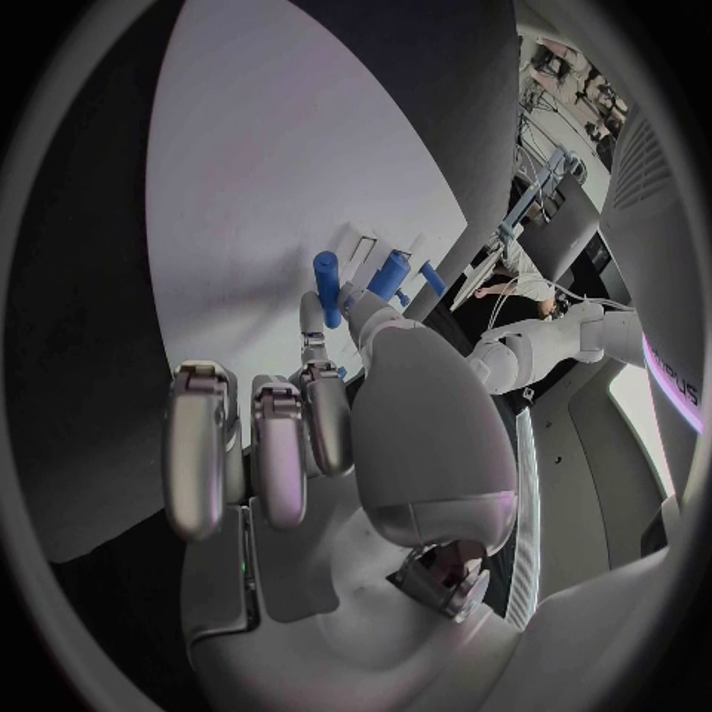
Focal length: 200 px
[request] Compute the depth of the surface at (481, 206) in camera coordinates. Answer in centimeters. Digits only.
[reply] 26.6
[request] At what distance from the camera does the surface at (362, 200) appear, in centimeters? Digits only.
[reply] 11.0
[request] Quick one: depth of the surface at (313, 239), in centimeters? Digits only.
[reply] 10.9
[request] What's the z-distance of the surface at (350, 209) from the camera, in centimeters? Digits only.
[reply] 11.0
[request] Distance from camera: which is greater, the surface at (433, 223) or the surface at (304, 180)?
[reply] surface at (433, 223)
